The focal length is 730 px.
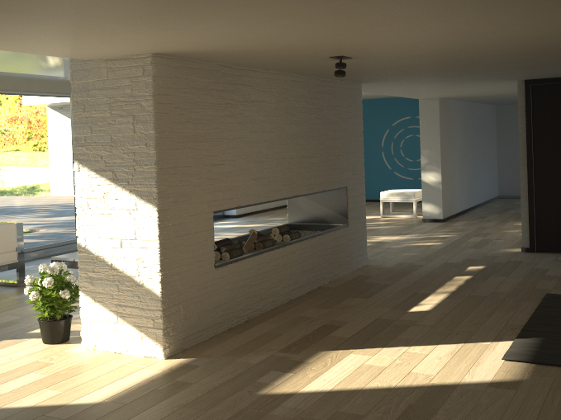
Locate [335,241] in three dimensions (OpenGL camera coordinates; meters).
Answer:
(0.53, -0.30, -7.20)

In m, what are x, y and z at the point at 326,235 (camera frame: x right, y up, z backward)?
(0.44, -0.24, -7.02)

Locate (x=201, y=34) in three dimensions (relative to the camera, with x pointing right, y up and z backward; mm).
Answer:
(-423, 940, -3848)

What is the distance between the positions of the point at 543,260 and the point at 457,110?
508 cm

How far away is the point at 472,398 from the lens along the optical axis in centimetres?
390

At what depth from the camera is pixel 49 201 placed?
933cm

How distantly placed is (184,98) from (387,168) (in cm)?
1107

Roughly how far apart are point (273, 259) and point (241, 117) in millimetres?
1236

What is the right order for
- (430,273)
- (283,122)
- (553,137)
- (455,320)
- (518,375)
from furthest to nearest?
1. (553,137)
2. (430,273)
3. (283,122)
4. (455,320)
5. (518,375)

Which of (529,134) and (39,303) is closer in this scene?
(39,303)

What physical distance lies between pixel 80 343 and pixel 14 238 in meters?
2.50

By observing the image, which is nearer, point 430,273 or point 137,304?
point 137,304

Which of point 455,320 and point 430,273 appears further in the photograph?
point 430,273

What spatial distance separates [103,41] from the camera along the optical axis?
13.0 ft

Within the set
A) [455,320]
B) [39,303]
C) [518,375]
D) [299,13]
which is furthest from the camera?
[455,320]

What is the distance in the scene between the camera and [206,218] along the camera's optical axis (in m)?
5.13

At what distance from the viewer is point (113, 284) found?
15.9 ft

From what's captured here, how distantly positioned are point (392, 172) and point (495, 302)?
9.59m

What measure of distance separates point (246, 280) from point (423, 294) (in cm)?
168

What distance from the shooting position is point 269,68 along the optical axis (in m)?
5.79

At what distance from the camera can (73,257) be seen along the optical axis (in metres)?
7.15

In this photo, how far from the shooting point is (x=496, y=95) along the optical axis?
1141cm

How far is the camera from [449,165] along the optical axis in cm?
1201
